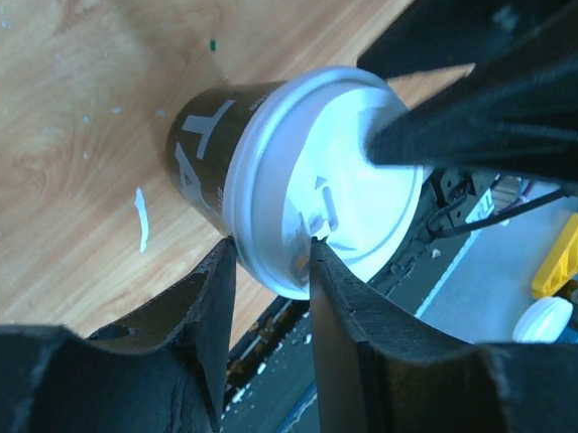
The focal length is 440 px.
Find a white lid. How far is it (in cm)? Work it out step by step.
Pixel: (543, 322)
Opposite edges: (519, 319), (569, 319)
Span in pixels = 569 - 519 = 50 px
True span ≈ 6.4 cm
Depth = focal length × true span / span in pixels = 440 × 6.4 / 50 = 56.3 cm
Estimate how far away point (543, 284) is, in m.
0.570
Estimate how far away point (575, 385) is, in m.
0.032
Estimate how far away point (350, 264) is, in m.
0.165
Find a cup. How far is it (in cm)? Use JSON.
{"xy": [272, 171], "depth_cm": 13.5}
